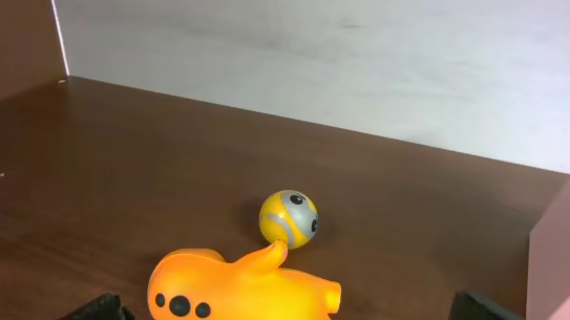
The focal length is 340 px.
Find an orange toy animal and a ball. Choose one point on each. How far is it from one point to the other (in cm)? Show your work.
Orange toy animal: at (246, 303), depth ≈ 21.5 cm
Ball: at (288, 214), depth ≈ 30.6 cm
Difference across the image ≈ 5.6 cm
Depth difference = 30.6 - 21.5 = 9.1 cm
Straight-line distance = √(difference across the image² + depth difference²) = √(5.6² + 9.1²) = 10.7 cm
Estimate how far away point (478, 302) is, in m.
0.083
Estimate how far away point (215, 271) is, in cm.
22.9
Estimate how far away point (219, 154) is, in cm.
47.8
